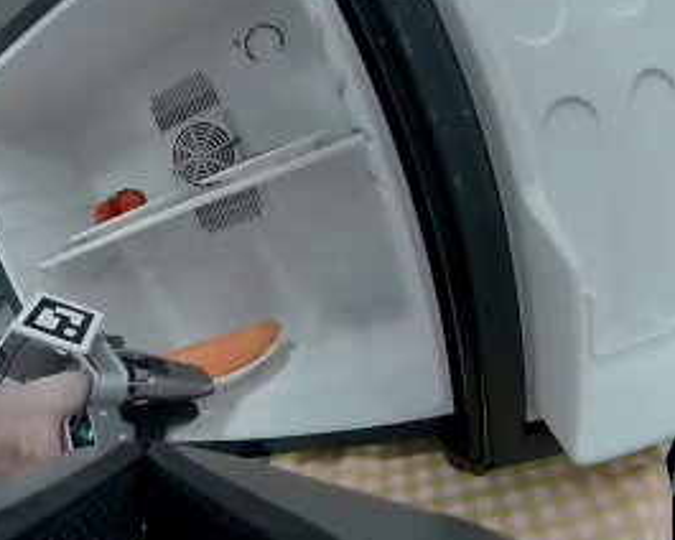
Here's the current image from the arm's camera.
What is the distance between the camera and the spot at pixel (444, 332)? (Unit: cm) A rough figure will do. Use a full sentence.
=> The estimated depth of the spot at pixel (444, 332) from the camera is 29 centimeters.
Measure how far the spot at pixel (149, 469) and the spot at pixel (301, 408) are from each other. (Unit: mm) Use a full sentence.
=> The estimated distance from the spot at pixel (301, 408) to the spot at pixel (149, 469) is 267 millimeters.
